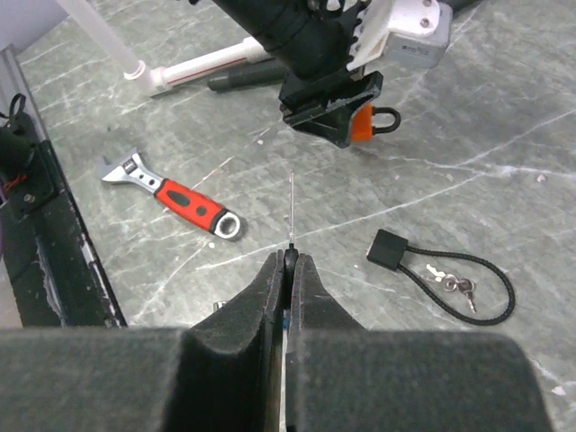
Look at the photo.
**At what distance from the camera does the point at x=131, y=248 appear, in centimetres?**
50.1

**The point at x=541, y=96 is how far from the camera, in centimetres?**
40.4

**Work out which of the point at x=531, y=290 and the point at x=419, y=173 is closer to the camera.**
point at x=531, y=290

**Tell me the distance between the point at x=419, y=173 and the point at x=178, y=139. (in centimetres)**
32.4

